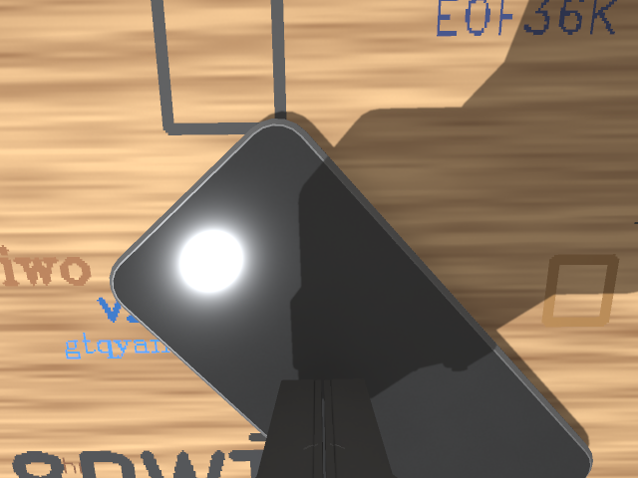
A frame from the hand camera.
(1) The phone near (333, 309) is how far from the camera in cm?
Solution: 13.0 cm
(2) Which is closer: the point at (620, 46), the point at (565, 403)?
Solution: The point at (620, 46)
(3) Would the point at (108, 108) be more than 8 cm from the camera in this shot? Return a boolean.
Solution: True
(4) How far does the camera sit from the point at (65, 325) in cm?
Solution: 14.0 cm
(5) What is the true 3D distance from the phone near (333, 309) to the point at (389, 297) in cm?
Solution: 1.7 cm
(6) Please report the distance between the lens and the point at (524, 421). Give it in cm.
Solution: 13.9 cm
